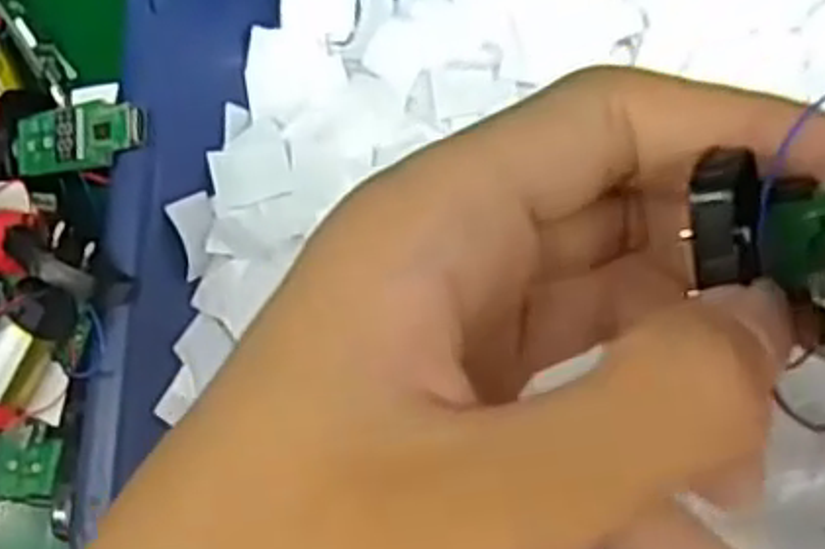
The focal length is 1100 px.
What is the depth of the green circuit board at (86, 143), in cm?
27.3
